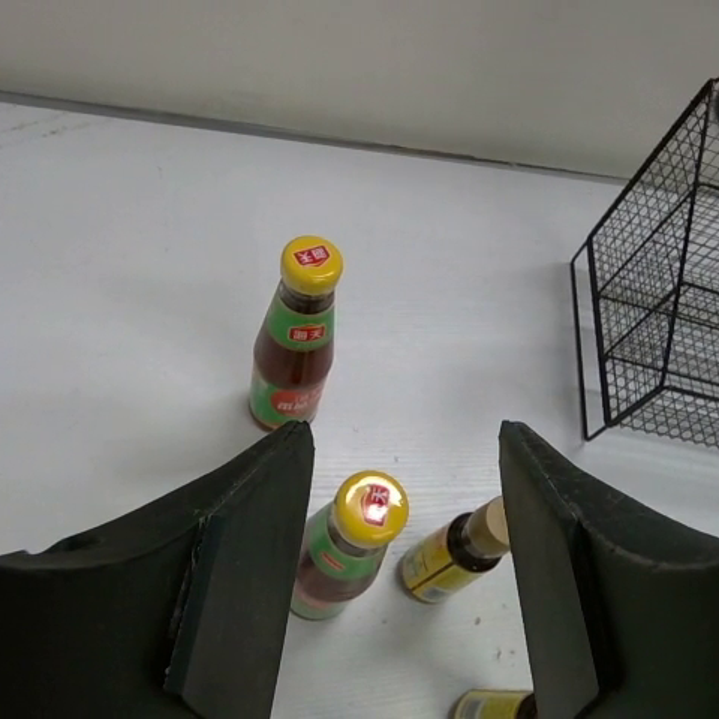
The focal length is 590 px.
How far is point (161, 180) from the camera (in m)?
0.54
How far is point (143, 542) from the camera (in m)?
0.07
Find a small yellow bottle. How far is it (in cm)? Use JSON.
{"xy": [465, 547], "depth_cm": 33.8}
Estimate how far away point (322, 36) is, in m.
0.55
